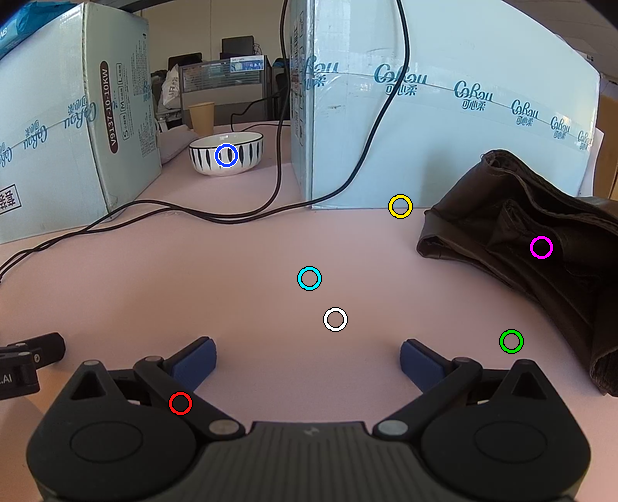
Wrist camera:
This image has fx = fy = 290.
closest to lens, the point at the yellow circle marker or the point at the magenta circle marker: the point at the magenta circle marker
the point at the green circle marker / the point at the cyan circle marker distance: 5.9 inches
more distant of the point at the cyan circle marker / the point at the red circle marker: the point at the cyan circle marker
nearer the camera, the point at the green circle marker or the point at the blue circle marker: the point at the green circle marker
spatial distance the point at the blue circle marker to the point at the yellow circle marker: 9.1 inches
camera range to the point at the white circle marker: 6.8 inches
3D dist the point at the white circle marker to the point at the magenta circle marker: 6.8 inches
